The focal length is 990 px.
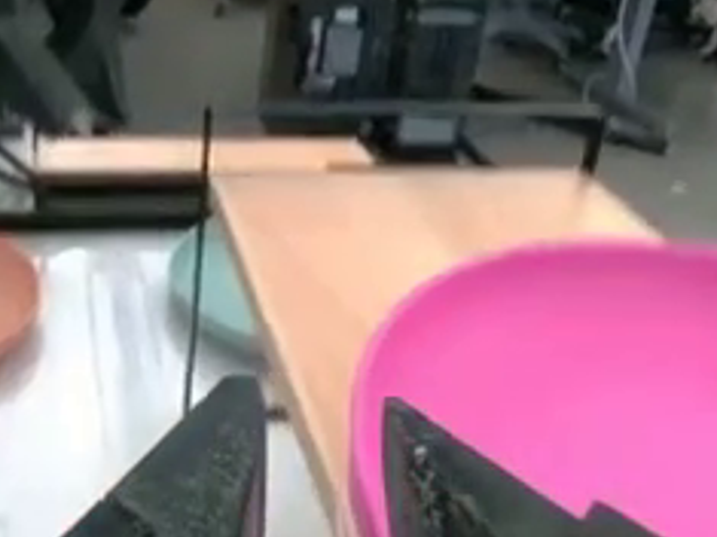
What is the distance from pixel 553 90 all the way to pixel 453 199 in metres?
3.343

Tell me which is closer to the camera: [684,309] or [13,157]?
[684,309]

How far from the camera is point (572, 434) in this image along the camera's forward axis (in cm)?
27.3

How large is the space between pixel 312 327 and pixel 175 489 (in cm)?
26.7

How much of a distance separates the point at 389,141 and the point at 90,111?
2.657m

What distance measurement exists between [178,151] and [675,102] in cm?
338.6

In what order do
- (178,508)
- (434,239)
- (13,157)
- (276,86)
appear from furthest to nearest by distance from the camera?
(276,86), (13,157), (434,239), (178,508)

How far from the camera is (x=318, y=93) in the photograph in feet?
9.507

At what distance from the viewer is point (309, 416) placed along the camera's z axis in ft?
0.989

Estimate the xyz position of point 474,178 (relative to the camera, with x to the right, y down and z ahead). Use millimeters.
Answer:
(54, -44, 488)

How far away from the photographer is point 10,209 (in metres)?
0.672

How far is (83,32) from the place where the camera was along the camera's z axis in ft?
1.503

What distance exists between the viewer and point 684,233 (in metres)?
2.899

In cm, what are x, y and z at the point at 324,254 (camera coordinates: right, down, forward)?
(-1.5, -0.6, 39.2)

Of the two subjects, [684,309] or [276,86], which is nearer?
[684,309]

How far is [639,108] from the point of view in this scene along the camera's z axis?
3646 millimetres

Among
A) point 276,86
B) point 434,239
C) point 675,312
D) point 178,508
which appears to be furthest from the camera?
point 276,86

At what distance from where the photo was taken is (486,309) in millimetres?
284

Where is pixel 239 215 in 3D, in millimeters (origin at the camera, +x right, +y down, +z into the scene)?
(-51, -23, 415)

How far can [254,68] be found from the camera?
11.637 ft

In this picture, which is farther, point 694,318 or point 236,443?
point 694,318

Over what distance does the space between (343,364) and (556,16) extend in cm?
381.8

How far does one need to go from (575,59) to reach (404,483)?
156.94 inches
